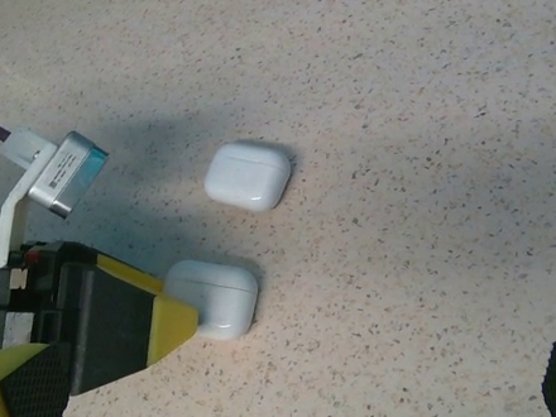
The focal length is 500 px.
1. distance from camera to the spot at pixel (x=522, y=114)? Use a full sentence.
From the look of it, the spot at pixel (x=522, y=114) is 28.6 centimeters from the camera.
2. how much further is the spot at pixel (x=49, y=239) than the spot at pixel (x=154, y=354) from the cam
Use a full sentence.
Measured from the camera, the spot at pixel (x=49, y=239) sits behind the spot at pixel (x=154, y=354) by 16.0 centimeters.
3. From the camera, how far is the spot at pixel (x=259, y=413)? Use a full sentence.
The depth of the spot at pixel (x=259, y=413) is 28.5 centimeters.
